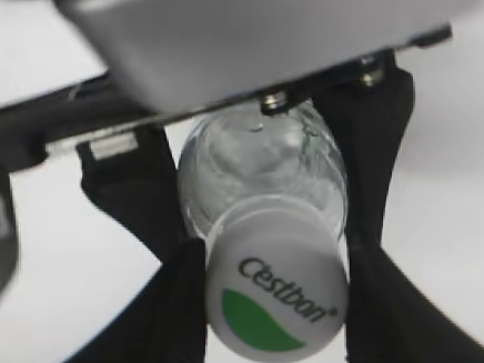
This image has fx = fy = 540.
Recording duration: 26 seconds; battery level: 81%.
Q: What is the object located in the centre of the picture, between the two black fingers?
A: It is a clear plastic bottle with a cap.
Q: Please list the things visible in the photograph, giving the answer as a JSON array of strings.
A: ["plastic bottle", "bottle cap", "gripper", "white surface"]
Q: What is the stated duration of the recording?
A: 26 seconds
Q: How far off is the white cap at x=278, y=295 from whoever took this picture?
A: I'd say 11.4 centimetres.
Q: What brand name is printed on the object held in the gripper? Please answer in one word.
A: Cestbon
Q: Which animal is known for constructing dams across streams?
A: The beaver
